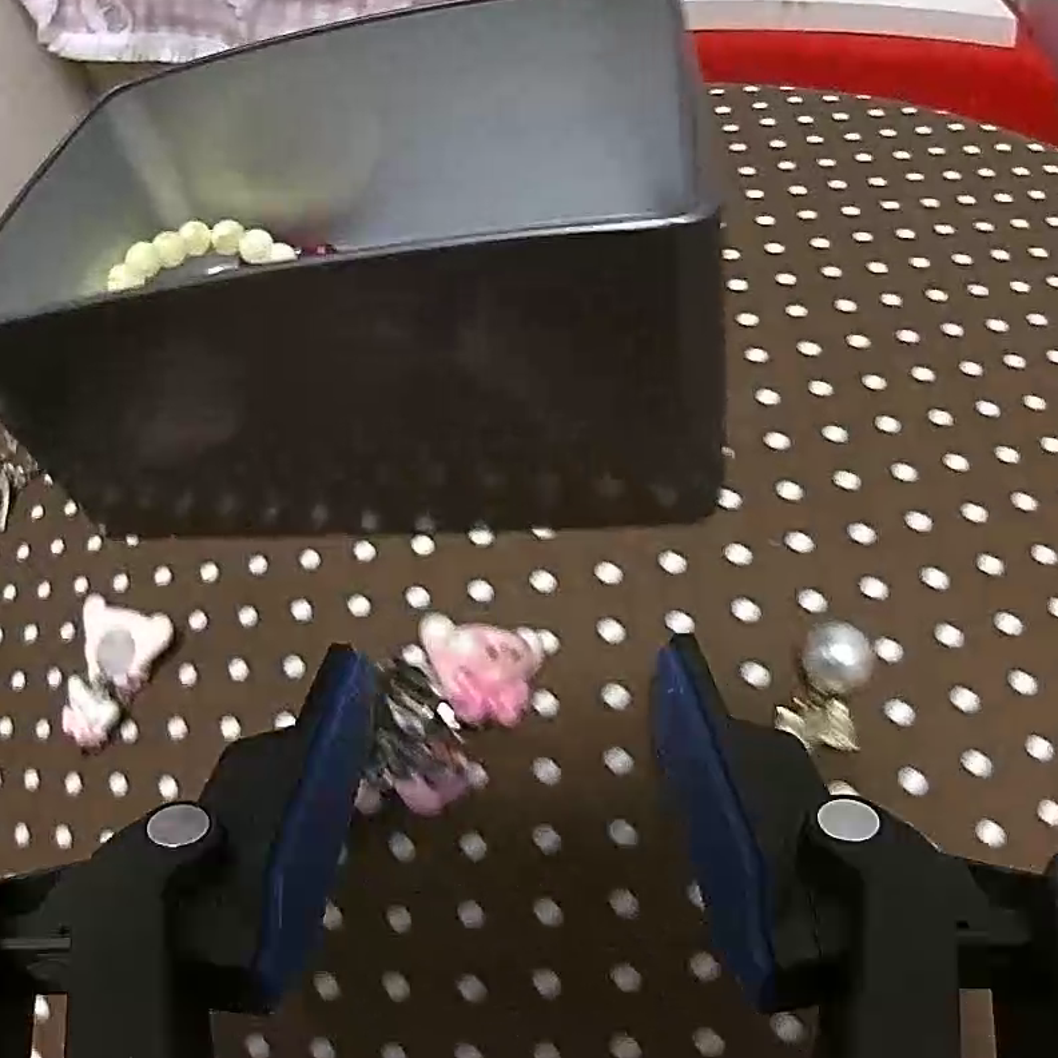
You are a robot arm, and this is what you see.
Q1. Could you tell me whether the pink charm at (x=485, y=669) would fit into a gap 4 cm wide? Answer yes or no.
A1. yes

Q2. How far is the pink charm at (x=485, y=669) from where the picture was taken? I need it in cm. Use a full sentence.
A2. Along the camera's viewing axis, the pink charm at (x=485, y=669) is 13.0 cm out.

